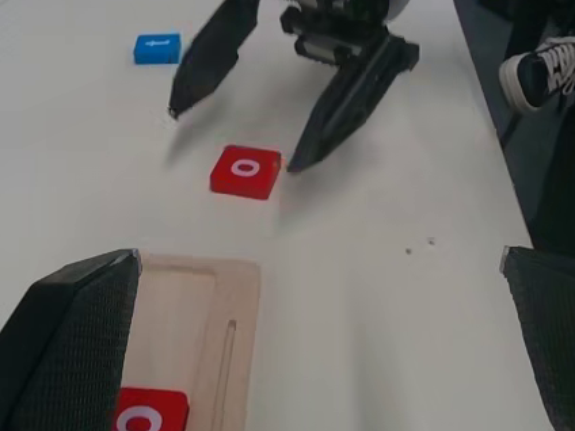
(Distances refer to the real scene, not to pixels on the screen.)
Distance of the spot at pixel (68, 409) relative to the spot at pixel (10, 16)?
Around 45.1 cm.
Hey, which is nearer the camera, the spot at pixel (68, 409) or the spot at pixel (278, 312)?
That would be the spot at pixel (68, 409).
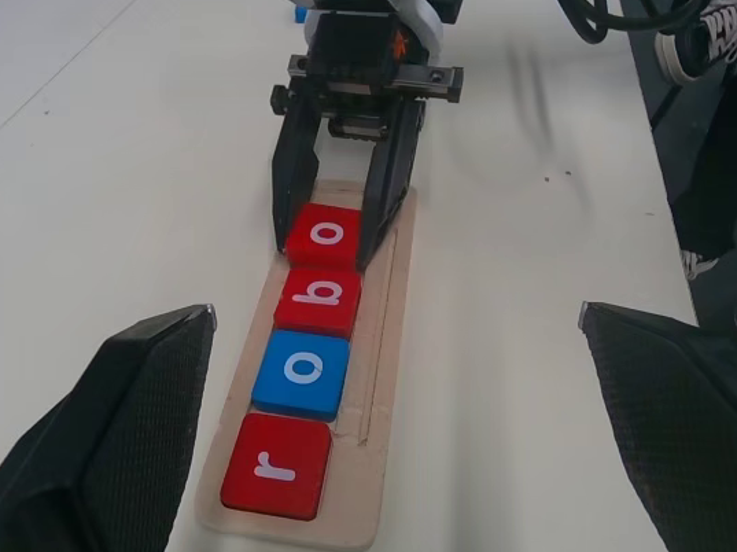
Distance of the spot at pixel (441, 360) relative to the spot at pixel (733, 7)?
Around 100.0 cm.
Hey, which is nearer the camera, the spot at pixel (733, 7) or the spot at pixel (454, 319)?
That would be the spot at pixel (454, 319).
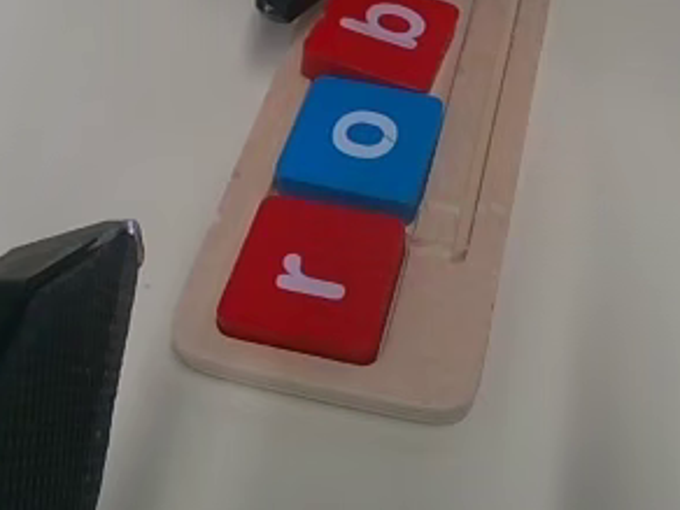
Distance of the spot at pixel (641, 94) relative to the spot at pixel (469, 220)?
Around 5.9 cm.
